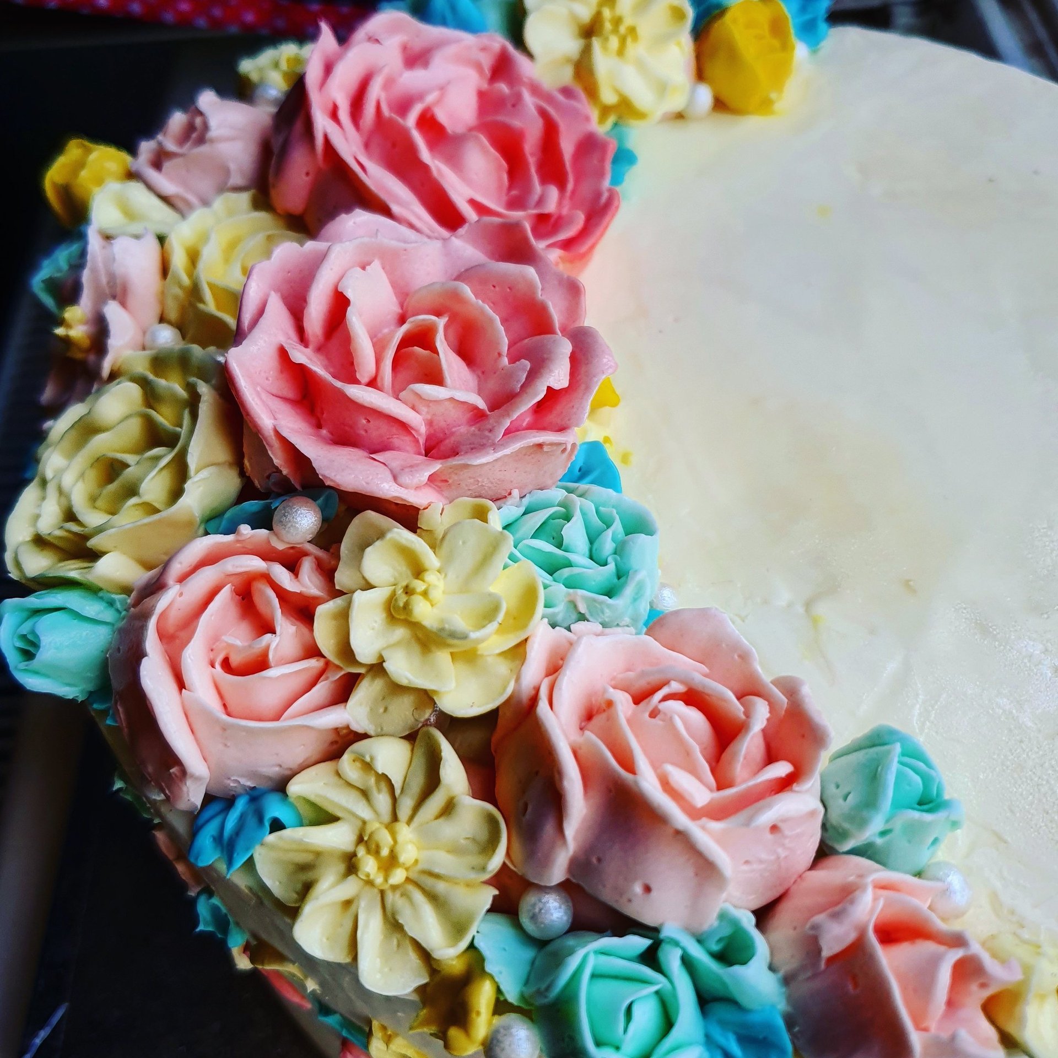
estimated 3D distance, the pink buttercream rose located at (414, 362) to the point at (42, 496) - 0.07 m
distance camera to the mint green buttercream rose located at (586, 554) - 0.23 m
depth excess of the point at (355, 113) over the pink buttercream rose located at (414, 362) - 0.05 m
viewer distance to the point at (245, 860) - 0.22 m
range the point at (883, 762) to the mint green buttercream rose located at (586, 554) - 0.05 m
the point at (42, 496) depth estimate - 0.25 m
